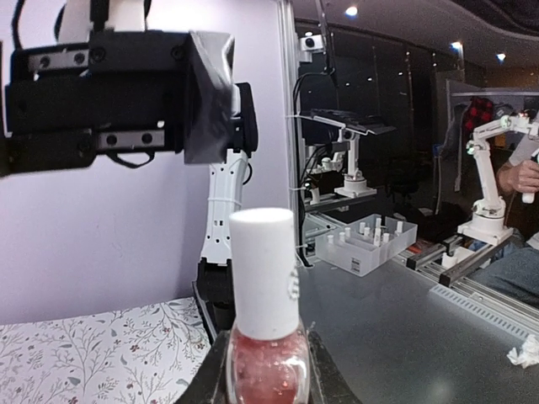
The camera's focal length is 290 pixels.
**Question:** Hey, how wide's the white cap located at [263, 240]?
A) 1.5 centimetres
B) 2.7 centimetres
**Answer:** A

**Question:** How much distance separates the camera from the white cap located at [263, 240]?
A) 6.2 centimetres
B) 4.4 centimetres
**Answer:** A

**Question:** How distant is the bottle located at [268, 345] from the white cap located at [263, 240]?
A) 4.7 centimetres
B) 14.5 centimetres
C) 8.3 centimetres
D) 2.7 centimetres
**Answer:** D

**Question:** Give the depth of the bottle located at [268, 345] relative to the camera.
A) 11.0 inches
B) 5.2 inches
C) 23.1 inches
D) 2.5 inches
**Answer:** D

